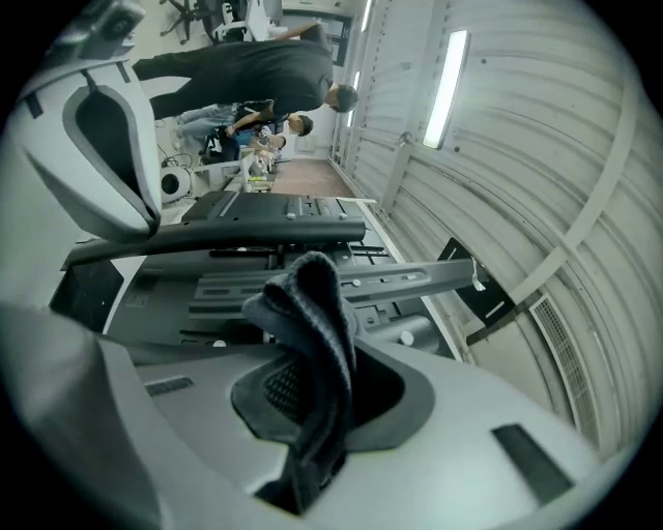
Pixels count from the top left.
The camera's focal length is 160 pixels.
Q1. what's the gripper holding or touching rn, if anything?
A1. a dark grey-blue cloth

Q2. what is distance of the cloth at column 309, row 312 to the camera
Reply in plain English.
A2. Close to 2.7in.

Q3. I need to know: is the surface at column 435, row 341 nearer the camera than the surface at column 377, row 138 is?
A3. Yes

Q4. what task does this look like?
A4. handling a cloth, maybe wiping or folding

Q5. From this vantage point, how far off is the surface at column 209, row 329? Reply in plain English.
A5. Looks like 7.0in.

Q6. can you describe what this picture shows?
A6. A sideways fisheye wrist view of a dark fuzzy cloth at the gripper, with black and grey equipment behind it and people in a white, strip-lit workspace.

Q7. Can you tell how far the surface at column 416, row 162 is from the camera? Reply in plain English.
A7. 67.8in or so.

